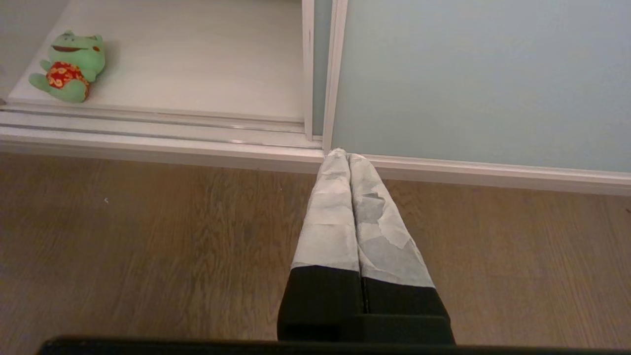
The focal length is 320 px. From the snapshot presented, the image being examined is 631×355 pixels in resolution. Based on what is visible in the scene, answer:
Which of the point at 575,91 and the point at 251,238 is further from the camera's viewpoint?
the point at 251,238

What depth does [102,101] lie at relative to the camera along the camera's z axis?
30.74 inches

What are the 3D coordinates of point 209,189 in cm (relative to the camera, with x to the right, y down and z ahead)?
(-26.7, 2.2, 78.5)

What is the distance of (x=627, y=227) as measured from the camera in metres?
0.82

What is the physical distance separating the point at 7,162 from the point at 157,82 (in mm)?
426

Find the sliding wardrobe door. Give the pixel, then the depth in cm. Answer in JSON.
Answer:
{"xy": [469, 79], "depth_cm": 52.0}

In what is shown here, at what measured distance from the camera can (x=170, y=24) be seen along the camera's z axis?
2.941ft

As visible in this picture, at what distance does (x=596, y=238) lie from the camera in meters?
0.80

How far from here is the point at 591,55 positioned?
477mm

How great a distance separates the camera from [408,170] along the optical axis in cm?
80.7

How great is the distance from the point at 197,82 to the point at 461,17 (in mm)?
645

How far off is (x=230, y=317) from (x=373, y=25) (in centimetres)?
60.7

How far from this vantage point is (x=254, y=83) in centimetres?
82.5

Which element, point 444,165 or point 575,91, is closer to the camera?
point 575,91

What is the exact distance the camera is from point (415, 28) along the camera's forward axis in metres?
0.44

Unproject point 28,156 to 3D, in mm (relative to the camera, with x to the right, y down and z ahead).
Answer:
(-740, -62, 800)

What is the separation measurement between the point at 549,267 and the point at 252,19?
103.6 cm
